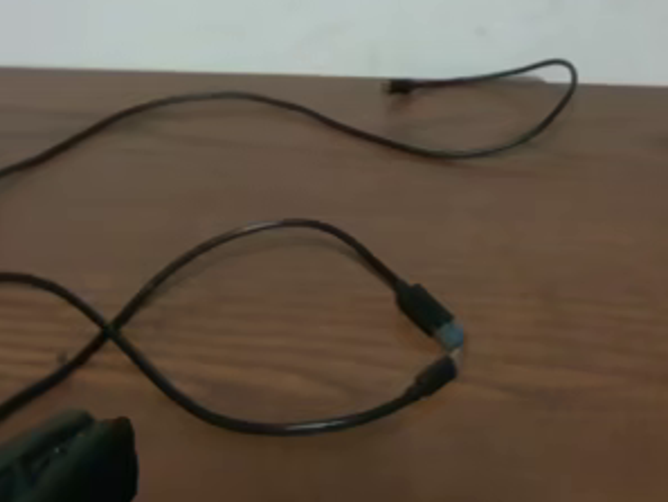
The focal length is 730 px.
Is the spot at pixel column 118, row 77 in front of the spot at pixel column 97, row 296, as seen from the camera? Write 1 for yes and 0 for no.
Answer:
0
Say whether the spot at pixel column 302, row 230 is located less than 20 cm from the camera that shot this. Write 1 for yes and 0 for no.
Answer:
0
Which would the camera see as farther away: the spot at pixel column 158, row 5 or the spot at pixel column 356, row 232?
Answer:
spot at pixel column 158, row 5
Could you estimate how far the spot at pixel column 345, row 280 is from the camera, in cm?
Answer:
39.1
